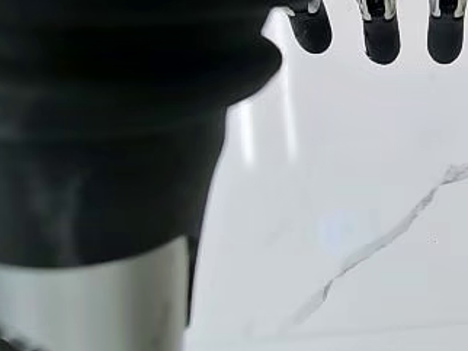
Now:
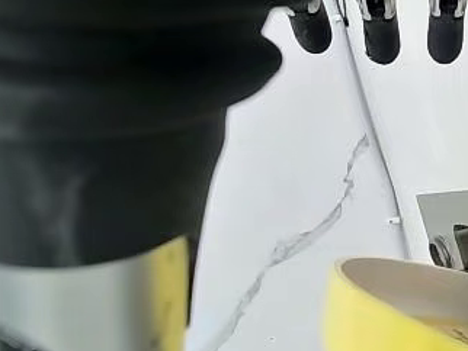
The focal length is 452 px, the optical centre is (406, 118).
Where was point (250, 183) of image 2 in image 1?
[435, 112]
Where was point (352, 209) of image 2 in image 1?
out of view
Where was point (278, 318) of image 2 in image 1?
[442, 227]
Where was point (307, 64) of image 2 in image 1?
out of view
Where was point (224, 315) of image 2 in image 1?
[402, 213]
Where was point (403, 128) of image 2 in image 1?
out of view
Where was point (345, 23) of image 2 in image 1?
out of view
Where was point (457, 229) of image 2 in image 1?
out of view
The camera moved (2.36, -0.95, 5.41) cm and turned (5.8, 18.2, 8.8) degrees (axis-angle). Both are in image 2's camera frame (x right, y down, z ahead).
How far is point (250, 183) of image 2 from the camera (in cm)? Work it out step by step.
Match in image 1: (435, 112)
Lens distortion: small
Without the rotation = (435, 112) rotated by (-5.8, -18.2, -8.8) degrees = (291, 165)
Disparity in x = 291 - 250 = 41 px
Pixels from centre = 291 - 406 = -115 px
Depth = (focal length · move right - pixels from centre · move ahead) / disparity = (452 · 2.36 - (-115) · 5.41) / 41 = (1066.72 - (-622.15)) / 41 = 1688.87 / 41 = 41.2 cm
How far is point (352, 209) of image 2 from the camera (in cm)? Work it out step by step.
Match in image 1: out of view, so can't triangulate
Depth ≈ 43.9 cm
